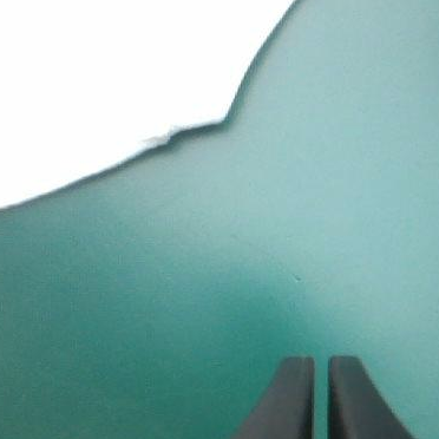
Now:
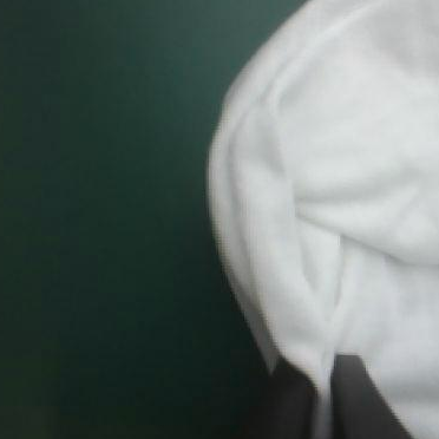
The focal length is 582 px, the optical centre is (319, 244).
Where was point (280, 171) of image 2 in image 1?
out of view
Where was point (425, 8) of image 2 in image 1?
out of view
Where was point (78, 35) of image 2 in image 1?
out of view
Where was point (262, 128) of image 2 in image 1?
out of view
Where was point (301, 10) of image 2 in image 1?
out of view
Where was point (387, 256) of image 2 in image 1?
out of view
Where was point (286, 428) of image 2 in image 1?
on the gripper
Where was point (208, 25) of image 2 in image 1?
out of view
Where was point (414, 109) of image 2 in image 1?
out of view
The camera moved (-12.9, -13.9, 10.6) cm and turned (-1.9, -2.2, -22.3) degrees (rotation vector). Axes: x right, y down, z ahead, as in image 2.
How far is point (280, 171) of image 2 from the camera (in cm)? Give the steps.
Match in image 1: out of view, so can't triangulate
Estimated depth ≈ 12.2 cm
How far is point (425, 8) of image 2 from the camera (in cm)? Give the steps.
Match in image 1: out of view, so can't triangulate
Estimated depth ≈ 12.8 cm
